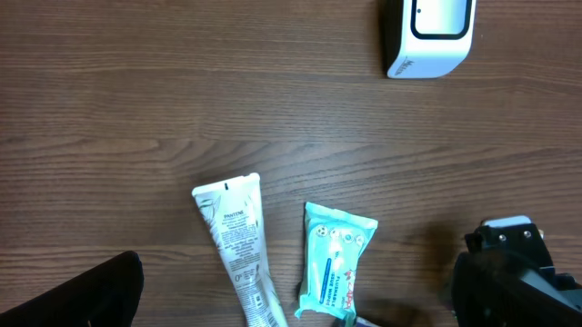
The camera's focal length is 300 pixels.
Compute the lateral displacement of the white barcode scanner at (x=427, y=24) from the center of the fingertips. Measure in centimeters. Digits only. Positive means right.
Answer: 15.5
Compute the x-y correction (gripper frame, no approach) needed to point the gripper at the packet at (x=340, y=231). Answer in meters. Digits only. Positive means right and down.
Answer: 0.051, 0.129
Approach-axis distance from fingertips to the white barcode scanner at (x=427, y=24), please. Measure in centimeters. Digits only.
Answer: 30.1
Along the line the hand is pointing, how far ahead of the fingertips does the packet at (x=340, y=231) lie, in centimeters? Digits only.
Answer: 17.9
